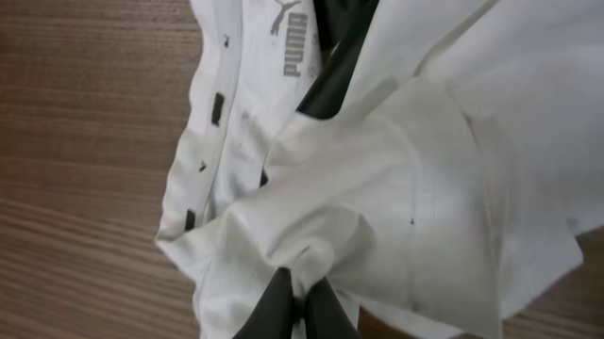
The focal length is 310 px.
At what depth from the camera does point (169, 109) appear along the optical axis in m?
0.139

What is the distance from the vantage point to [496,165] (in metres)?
0.120

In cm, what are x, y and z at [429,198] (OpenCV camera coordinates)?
(5.1, 1.1, 12.4)

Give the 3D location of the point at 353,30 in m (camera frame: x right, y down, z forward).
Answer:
(0.019, -0.053, 0.116)

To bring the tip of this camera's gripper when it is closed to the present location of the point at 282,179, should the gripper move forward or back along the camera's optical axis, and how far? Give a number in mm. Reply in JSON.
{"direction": "forward", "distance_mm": 39}

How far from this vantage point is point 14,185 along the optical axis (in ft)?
0.530

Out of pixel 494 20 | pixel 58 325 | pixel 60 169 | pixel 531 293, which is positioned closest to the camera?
pixel 494 20

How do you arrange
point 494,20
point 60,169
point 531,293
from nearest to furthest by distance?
point 494,20, point 531,293, point 60,169

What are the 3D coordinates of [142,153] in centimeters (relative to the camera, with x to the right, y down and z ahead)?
(-7.7, -0.8, 14.6)

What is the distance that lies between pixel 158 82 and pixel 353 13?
8.9 centimetres

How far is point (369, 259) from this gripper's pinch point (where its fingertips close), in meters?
0.045

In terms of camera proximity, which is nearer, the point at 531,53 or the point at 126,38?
the point at 531,53

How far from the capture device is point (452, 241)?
0.414 feet

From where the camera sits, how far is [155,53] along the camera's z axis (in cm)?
13.4

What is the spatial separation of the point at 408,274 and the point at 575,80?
97 mm

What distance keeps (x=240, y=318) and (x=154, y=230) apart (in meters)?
0.063

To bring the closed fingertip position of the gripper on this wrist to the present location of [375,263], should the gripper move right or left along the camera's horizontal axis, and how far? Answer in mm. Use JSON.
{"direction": "right", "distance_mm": 32}

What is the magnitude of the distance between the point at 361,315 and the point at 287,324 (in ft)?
0.312

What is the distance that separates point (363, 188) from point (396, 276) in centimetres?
4.2

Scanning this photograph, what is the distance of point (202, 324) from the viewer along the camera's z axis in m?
0.156

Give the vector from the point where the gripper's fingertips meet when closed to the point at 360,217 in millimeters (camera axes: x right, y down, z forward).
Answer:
(25, -14, 32)

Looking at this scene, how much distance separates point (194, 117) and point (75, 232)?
9.9 cm

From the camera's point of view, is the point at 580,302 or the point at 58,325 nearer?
the point at 580,302

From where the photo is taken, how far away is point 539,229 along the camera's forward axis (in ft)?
0.408

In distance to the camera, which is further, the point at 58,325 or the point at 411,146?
the point at 58,325

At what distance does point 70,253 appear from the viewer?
0.552ft

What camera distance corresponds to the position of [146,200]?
0.153 metres
